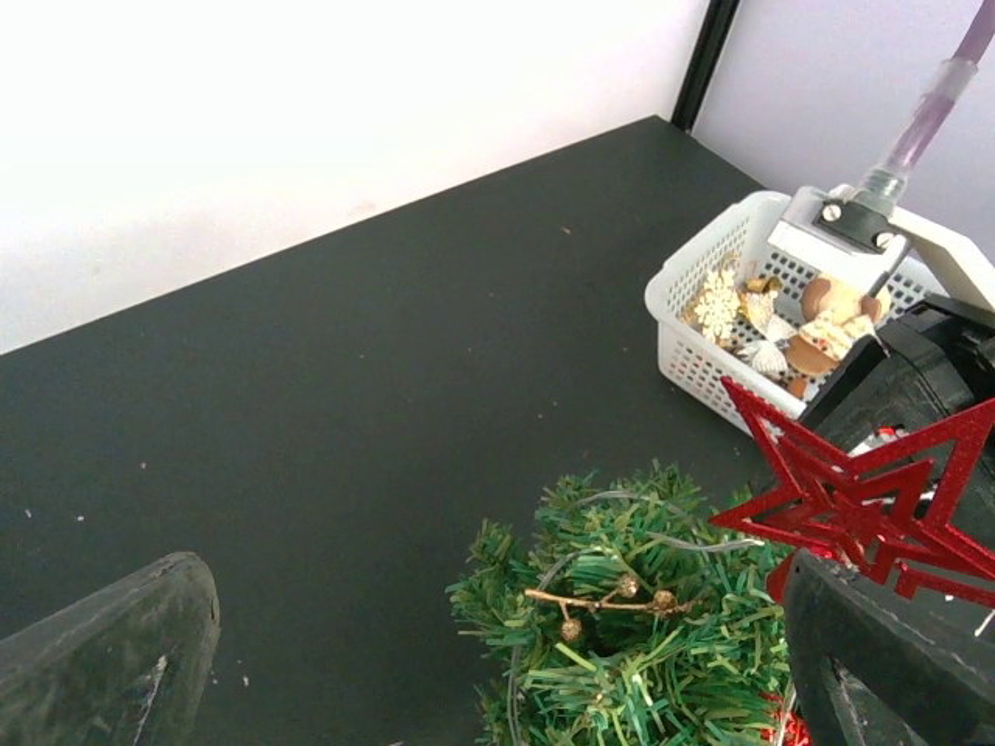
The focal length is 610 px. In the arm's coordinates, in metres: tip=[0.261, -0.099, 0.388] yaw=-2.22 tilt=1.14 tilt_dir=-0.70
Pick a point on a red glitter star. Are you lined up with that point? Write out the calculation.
Red glitter star: pixel (827, 508)
Spot straight below the gripper: below the picture
Gap right in the picture ≈ 0.092 m
Gap up in the picture ≈ 0.042 m
Picture right, in the arm's axes = (cos(yaw), sin(yaw)) = (cos(-2.22), sin(-2.22)) = (-0.605, -0.797)
Picture up, in the arm's axes = (-sin(yaw), cos(yaw)) = (0.797, -0.605)
Move = gap right × picture right + gap up × picture up = 0.092 × (-0.605, -0.797) + 0.042 × (0.797, -0.605) = (-0.022, -0.099) m
Target = tip + move = (0.261, -0.099) + (-0.022, -0.099) = (0.239, -0.198) m
Length of the move = √((-0.022)² + (-0.099)²) = 0.101 m
Lined up (within 0.02 m)? 0.101 ≥ 0.02, so no
